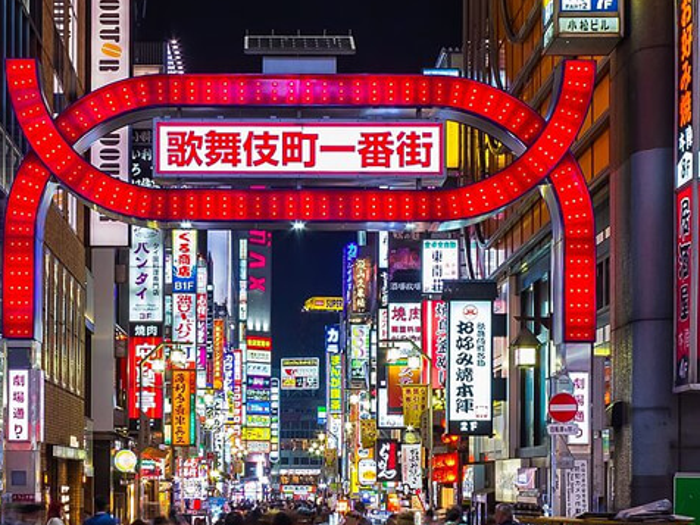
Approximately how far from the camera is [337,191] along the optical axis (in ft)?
89.4

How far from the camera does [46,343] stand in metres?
47.9

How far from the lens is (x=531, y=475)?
4213 cm

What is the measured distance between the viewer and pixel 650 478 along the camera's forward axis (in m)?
27.8

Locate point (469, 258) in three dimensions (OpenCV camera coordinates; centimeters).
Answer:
(454, -17, 6200)

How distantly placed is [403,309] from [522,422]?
32809mm

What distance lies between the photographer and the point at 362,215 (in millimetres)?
27162

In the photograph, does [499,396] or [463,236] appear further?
[463,236]

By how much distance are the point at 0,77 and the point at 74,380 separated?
17500 mm

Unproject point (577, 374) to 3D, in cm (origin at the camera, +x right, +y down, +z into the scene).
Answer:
(473, 233, 3414)

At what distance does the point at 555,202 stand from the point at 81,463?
36760mm

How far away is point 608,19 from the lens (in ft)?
93.5

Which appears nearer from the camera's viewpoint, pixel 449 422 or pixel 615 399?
pixel 615 399

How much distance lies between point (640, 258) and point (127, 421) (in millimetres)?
46324

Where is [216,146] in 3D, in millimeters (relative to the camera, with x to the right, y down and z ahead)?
(-2250, -1963, 27550)

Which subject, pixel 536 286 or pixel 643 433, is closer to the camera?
pixel 643 433

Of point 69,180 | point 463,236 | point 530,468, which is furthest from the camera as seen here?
point 463,236

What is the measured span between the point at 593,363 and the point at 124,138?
2193cm

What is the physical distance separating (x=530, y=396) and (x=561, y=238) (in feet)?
64.0

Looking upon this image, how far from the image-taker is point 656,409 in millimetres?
27947

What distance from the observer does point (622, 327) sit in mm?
29178

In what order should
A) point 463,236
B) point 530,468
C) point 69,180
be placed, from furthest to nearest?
point 463,236 → point 530,468 → point 69,180

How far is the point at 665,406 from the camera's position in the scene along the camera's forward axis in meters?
27.9
